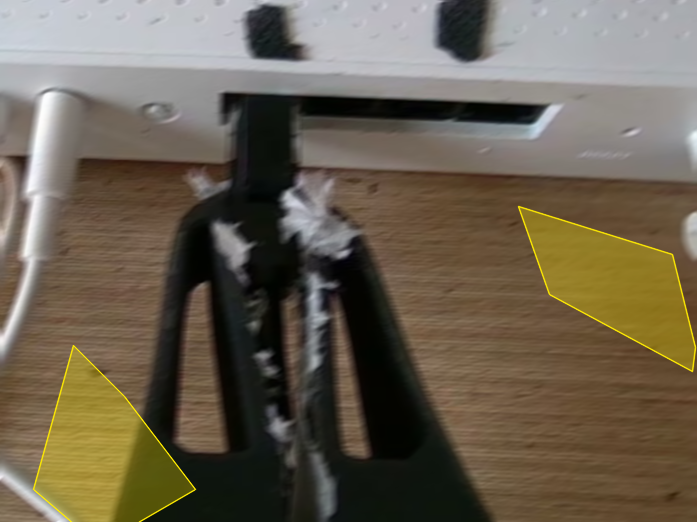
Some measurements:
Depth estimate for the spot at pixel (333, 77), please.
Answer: The camera is 12.8 cm from the spot at pixel (333, 77).
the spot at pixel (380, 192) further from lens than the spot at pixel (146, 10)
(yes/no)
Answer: Yes
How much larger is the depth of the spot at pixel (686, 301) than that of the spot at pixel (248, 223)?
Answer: Approximately 4.9 cm.
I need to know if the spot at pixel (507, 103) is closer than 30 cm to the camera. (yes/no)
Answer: Yes
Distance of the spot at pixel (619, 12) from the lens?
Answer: 13.5 cm, roughly.
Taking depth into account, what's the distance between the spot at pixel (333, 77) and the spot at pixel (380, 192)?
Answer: Around 3.7 cm.
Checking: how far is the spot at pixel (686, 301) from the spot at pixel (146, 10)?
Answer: The distance is about 11.4 cm.
